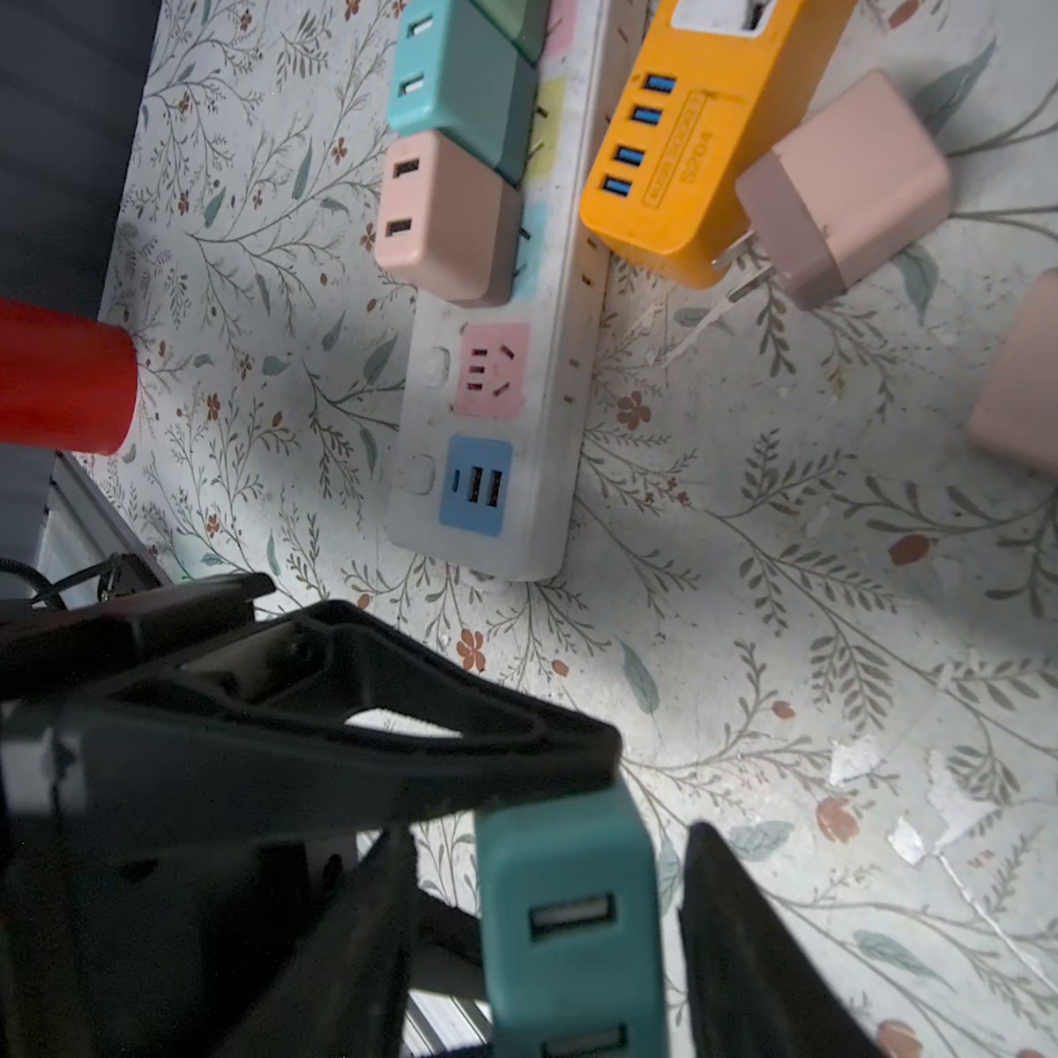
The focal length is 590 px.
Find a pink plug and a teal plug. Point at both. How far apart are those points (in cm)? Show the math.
Pink plug: pixel (443, 217), depth ≈ 19.4 cm
Teal plug: pixel (458, 74), depth ≈ 19.2 cm
Gap in the image plane ≈ 4.3 cm
Depth gap = 19.4 - 19.2 = 0.2 cm
Total distance = √(gap in the image plane² + depth gap²) = √(4.3² + 0.2²) = 4.3 cm
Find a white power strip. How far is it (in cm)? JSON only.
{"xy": [512, 384], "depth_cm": 22.4}
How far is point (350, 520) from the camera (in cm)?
32.4
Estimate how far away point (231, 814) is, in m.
0.090
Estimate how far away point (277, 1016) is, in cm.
6.0
